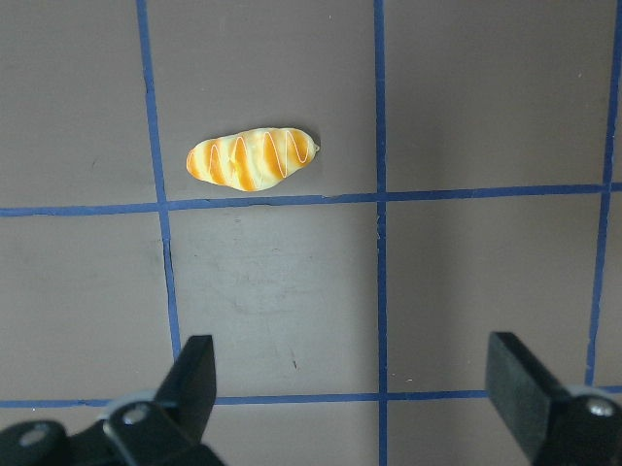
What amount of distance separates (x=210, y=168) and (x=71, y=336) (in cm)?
27.2

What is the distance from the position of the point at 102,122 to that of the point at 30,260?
18.2cm

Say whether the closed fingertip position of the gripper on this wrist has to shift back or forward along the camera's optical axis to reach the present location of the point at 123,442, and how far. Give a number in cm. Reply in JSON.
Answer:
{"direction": "back", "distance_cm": 7.0}

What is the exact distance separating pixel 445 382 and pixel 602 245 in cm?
23.4

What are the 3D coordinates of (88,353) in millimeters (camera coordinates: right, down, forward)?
(-274, 146, 540)

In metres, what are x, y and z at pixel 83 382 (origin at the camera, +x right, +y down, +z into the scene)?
(-0.285, 0.184, 0.548)

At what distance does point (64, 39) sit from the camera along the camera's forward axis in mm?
469

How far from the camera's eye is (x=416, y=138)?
1.578 feet

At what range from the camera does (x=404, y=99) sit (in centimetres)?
47.4

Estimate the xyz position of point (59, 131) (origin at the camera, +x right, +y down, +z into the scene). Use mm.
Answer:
(-279, -108, 488)

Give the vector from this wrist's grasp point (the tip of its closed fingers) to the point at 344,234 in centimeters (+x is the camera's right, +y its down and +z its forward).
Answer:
(1.7, -3.5, 34.4)

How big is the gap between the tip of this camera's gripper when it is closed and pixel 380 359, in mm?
395

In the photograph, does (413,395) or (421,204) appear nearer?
(421,204)

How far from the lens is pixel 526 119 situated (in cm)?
47.4

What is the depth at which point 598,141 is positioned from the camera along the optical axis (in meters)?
0.476

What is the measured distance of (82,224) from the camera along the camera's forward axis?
50.8 cm

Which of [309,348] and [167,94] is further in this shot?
[309,348]

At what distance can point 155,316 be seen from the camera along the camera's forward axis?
52.9cm

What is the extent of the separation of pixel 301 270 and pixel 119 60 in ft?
0.965

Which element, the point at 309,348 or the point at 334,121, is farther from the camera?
the point at 309,348

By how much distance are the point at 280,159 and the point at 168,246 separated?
0.551ft

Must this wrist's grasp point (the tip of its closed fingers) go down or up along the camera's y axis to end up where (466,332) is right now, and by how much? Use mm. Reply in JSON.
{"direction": "down", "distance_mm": 78}

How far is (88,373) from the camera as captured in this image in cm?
54.5

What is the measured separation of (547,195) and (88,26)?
51.3cm

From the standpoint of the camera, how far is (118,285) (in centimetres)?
52.2
